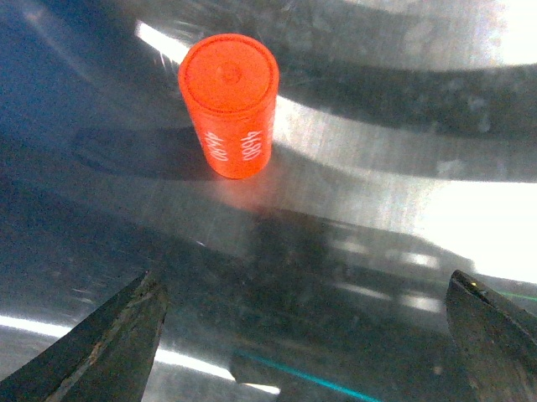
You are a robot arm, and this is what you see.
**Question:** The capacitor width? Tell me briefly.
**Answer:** Maybe 48 mm.

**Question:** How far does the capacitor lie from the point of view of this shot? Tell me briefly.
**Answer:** 161 mm, roughly.

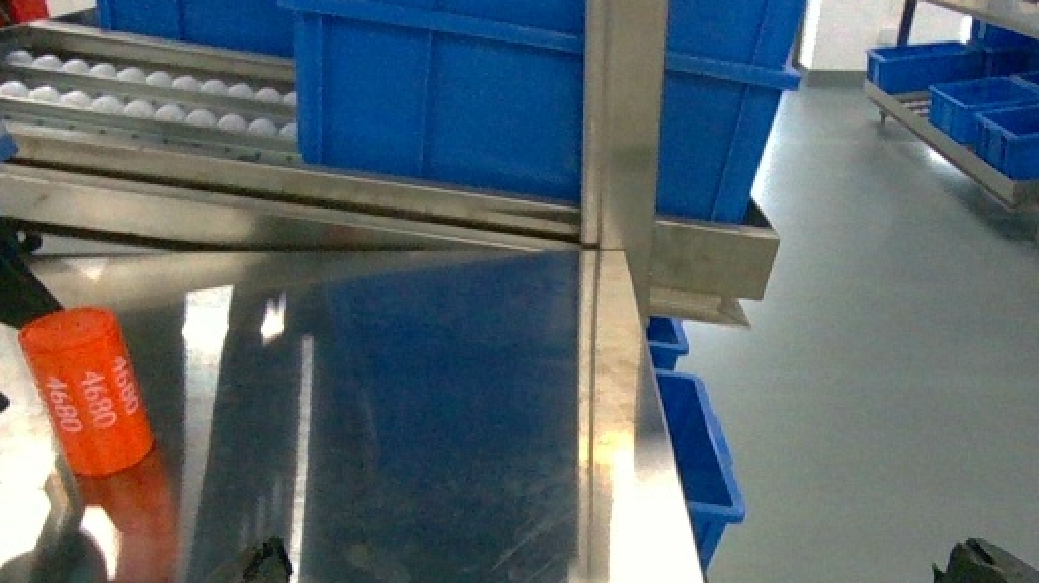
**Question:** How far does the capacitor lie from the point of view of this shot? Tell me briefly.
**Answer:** 420 mm, roughly.

